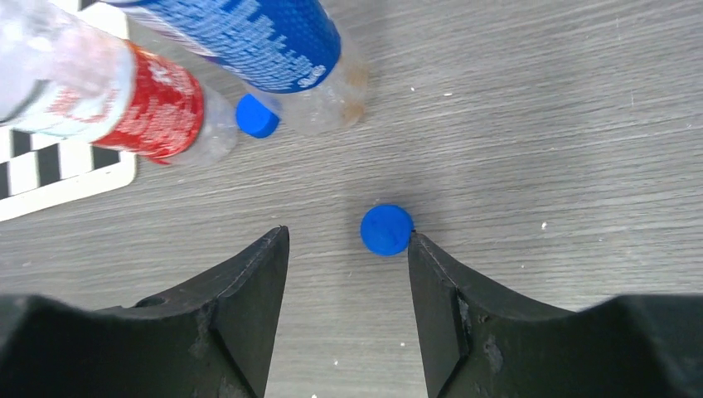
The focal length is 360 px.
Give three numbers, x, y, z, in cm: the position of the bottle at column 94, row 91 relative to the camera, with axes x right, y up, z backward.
(-11.3, 4.7, -15.4)
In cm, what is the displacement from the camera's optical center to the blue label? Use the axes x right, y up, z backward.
(-3.0, 5.8, -13.0)
